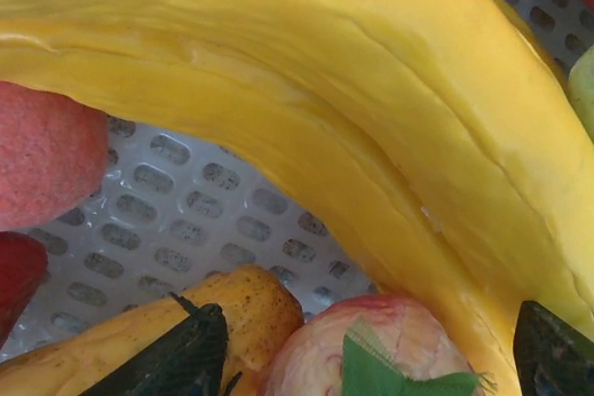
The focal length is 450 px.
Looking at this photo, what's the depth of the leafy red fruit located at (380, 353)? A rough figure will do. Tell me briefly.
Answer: Depth: 3in.
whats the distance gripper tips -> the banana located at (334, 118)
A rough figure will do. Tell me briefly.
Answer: 2in from the fingertips.
